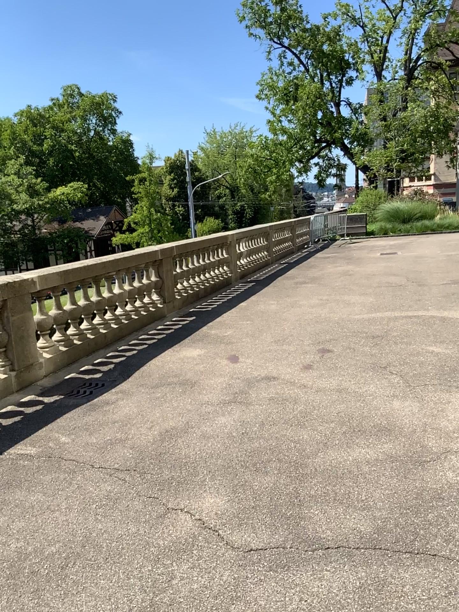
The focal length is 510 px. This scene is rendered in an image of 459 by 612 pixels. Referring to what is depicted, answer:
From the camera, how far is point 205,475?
2986mm

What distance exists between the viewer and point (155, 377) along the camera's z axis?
16.4ft

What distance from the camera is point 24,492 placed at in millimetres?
2965

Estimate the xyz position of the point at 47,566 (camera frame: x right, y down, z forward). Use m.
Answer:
(-0.83, 1.22, 2.33)

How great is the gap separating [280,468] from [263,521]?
0.50m

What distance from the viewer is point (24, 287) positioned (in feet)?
16.2

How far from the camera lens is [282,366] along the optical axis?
487cm

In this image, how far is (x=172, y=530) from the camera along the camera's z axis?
250 cm

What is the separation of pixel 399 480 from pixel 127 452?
1714mm

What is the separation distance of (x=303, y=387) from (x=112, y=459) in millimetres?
1703

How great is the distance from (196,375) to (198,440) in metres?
1.48

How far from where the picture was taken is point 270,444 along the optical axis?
3299 millimetres

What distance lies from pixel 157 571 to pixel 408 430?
183cm

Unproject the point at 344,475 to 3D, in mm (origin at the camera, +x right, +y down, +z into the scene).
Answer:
(648, 988, 2848)

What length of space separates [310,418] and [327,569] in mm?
1506

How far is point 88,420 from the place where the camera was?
4000 mm

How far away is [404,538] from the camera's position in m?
2.31

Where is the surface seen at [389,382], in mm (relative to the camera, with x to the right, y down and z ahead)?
(1291, 666, 4074)
